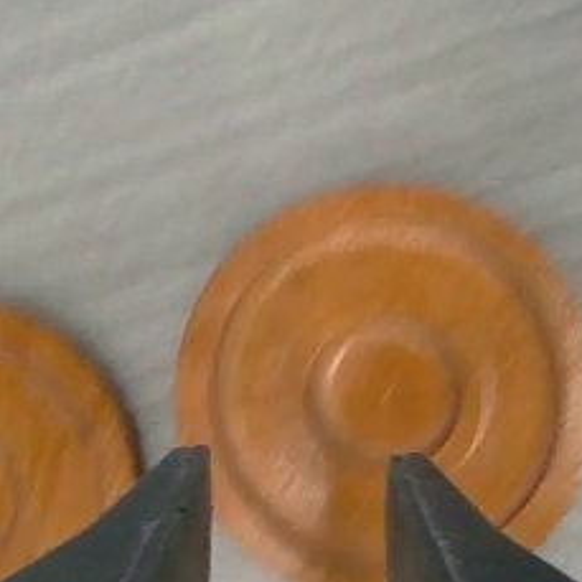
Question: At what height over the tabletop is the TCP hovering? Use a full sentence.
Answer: To bring its tips level with the tabletop, the hand must descend 11.8 centimetres.

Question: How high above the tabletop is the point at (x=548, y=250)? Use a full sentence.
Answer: The point at (x=548, y=250) is 0.0 centimetres above the tabletop.

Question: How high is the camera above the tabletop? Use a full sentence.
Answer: The camera is 26.6 centimetres above the tabletop.

